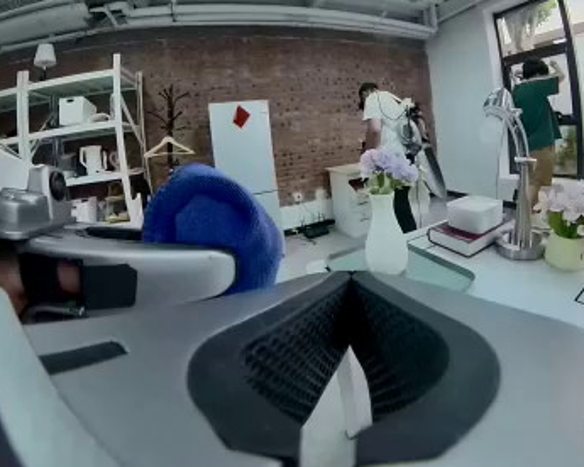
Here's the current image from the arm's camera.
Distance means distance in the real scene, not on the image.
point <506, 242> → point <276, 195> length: 2.07 meters.
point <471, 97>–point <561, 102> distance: 1.16 meters.
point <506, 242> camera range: 0.54 meters.
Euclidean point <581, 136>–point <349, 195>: 2.67 meters.
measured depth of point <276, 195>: 2.44 meters.
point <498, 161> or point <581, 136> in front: Point <581, 136>.
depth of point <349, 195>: 2.67 meters.
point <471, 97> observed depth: 2.43 meters.
